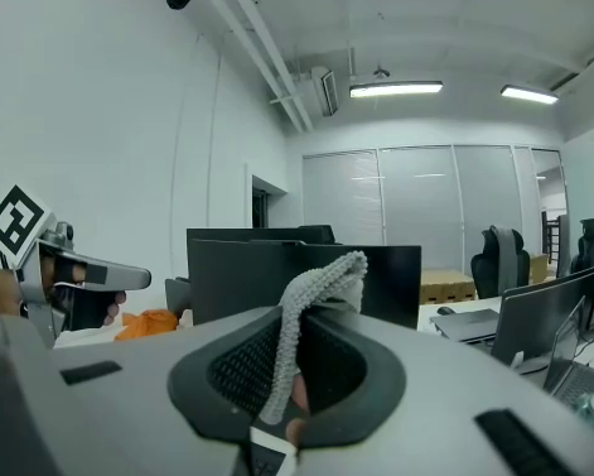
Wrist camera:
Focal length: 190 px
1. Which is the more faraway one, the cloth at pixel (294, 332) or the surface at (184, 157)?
The surface at (184, 157) is the more distant one.
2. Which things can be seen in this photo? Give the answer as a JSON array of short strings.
["gripper jaws", "light grey cloth", "monitors", "laptop", "computer mouse", "office chairs", "cardboard boxes", "orange cloth", "black and white square marker", "hand", "ceiling lights", "glass partition"]
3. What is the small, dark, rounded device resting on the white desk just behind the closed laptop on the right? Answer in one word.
Mouse
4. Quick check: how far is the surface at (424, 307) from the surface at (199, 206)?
approx 1.554 m
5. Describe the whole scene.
A gripper with dark, textured jaws holds a light grey fabric item in an office with white walls. Behind it are desks with monitors and laptops, along with office chairs and cardboard boxes near a glass partition. On the left, a hand is holding another device that has a black and white square marker on it.
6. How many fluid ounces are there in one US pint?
16 US fluid ounces
